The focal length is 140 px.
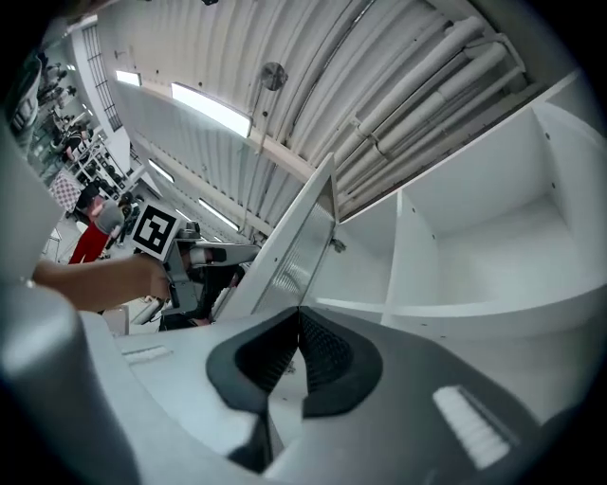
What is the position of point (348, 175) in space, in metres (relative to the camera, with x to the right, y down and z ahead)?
(0.384, -0.528, 1.093)

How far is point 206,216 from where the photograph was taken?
13.549ft

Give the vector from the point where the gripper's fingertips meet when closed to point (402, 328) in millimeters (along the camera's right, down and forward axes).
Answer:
(174, 95, 80)

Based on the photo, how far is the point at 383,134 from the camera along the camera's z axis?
0.76 meters

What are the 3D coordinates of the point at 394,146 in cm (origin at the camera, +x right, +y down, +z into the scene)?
(59.1, -60.0, 73.0)

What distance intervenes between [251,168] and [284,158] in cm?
94.3

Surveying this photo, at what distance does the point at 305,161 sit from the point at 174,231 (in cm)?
166.5

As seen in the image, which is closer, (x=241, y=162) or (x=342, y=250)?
(x=342, y=250)

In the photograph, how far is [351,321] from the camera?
3.07 inches

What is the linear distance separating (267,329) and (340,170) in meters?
1.28

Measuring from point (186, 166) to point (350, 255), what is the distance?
14.399 feet

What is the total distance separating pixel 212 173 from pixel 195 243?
11.144 feet

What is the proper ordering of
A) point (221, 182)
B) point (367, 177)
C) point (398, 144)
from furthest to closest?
1. point (221, 182)
2. point (367, 177)
3. point (398, 144)

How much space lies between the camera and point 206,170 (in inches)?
105.90

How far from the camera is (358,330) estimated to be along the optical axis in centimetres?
6.6

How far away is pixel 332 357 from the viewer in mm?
66

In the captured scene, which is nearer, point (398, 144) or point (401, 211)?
point (401, 211)

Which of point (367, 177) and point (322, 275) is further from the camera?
point (367, 177)

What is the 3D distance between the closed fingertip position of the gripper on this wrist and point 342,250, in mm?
461

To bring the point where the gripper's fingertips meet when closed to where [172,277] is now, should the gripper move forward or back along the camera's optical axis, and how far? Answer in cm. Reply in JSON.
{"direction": "forward", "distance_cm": 5.2}

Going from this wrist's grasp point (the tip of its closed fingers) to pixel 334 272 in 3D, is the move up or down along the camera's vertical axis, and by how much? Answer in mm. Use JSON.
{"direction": "down", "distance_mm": 63}

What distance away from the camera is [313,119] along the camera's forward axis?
1163 millimetres

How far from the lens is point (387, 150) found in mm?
769

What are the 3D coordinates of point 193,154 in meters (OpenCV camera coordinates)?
(-2.336, -1.822, 2.367)

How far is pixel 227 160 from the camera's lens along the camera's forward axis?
215.8 cm

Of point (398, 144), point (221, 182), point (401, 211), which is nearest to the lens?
point (401, 211)

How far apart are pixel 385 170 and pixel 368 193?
288mm
